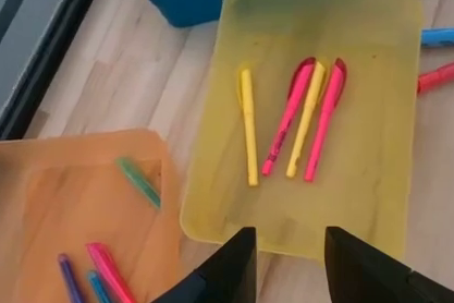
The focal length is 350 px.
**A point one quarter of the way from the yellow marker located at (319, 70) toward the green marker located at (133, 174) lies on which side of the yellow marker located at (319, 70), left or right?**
Left.

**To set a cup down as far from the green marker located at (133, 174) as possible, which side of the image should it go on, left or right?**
Right.

